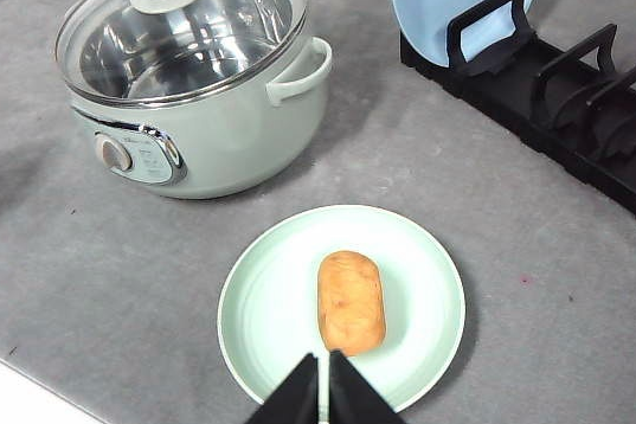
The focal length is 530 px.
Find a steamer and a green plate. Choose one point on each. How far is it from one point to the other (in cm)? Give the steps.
Steamer: pixel (199, 90), depth ≈ 43.3 cm
Green plate: pixel (270, 315), depth ≈ 45.4 cm
Gap in the image plane ≈ 19.3 cm
Depth gap = 45.4 - 43.3 = 2.1 cm
Distance = √(gap in the image plane² + depth gap²) = √(19.3² + 2.1²) = 19.4 cm
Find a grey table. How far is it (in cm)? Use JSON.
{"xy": [76, 256], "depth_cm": 52.9}
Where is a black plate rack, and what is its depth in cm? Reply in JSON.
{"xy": [596, 124], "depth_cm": 51.1}
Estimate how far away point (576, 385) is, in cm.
39.5
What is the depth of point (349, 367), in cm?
11.6
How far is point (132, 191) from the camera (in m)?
0.571
